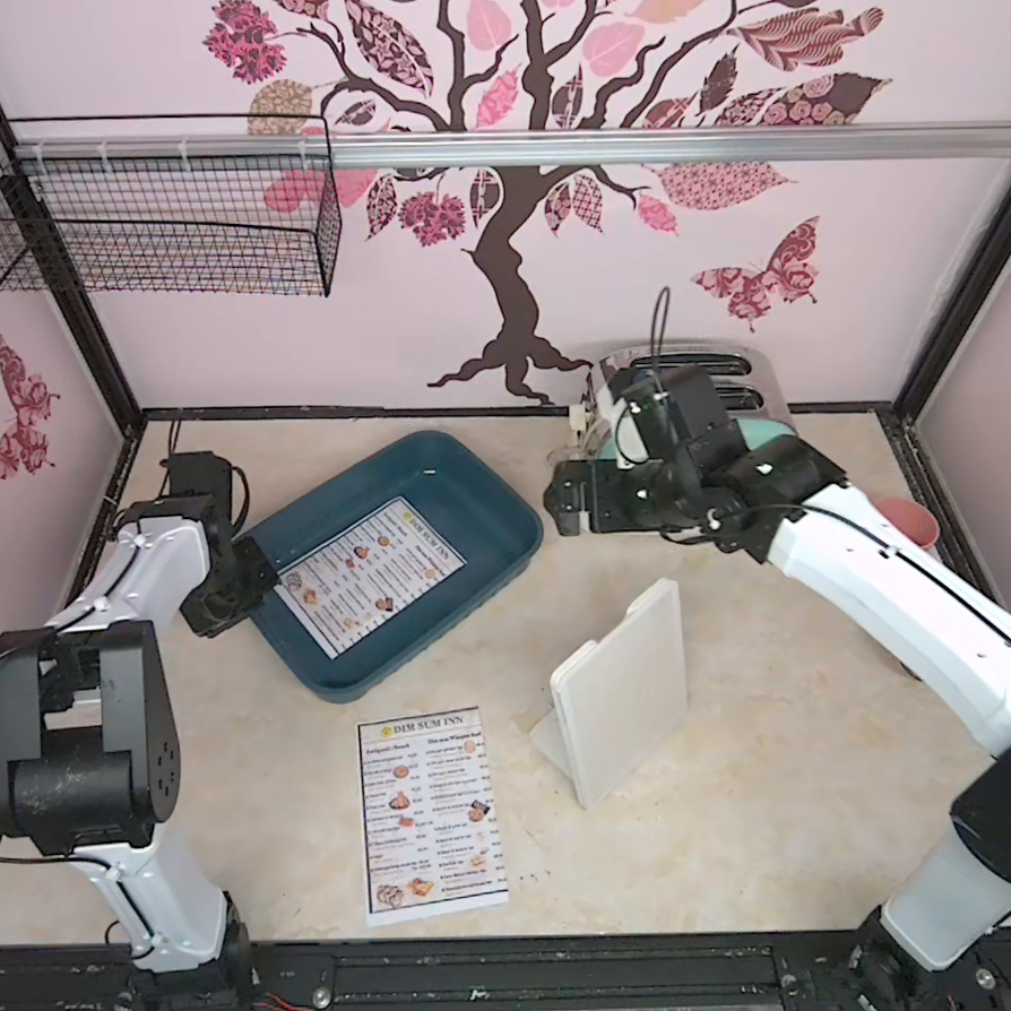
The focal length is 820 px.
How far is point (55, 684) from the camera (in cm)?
52.1
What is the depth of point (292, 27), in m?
0.858
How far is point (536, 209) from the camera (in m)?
1.044
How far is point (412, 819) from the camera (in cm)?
85.9
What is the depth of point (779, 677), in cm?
96.3
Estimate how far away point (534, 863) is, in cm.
83.7
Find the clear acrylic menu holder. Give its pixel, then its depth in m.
(619, 699), 0.766 m
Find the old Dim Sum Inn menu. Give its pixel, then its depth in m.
(429, 804), 0.871 m
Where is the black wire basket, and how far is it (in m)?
(147, 206), 0.967 m
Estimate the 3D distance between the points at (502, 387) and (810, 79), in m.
0.561
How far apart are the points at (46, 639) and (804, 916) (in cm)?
72.4
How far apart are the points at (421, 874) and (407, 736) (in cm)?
14.7
